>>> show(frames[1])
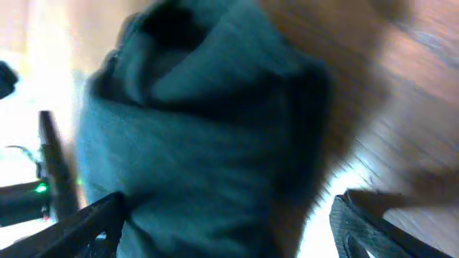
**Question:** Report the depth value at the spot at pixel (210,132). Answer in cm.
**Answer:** 8.9 cm

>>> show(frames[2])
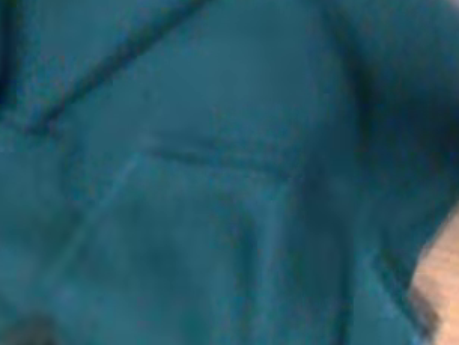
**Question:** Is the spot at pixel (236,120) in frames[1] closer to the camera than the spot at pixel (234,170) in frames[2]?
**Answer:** Yes

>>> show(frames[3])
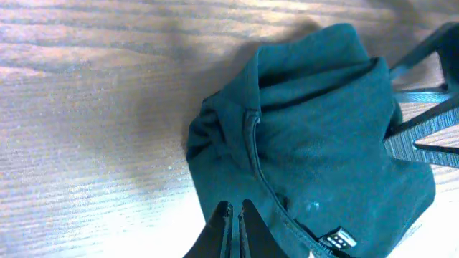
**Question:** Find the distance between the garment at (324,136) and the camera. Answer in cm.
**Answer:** 13.5 cm

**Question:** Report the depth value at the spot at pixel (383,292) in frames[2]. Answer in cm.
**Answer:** 21.6 cm

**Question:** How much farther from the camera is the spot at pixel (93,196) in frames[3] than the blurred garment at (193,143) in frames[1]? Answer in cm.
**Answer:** 7.4 cm

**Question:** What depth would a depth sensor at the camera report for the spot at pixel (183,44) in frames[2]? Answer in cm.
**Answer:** 25.1 cm

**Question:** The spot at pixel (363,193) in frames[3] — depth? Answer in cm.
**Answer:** 14.1 cm

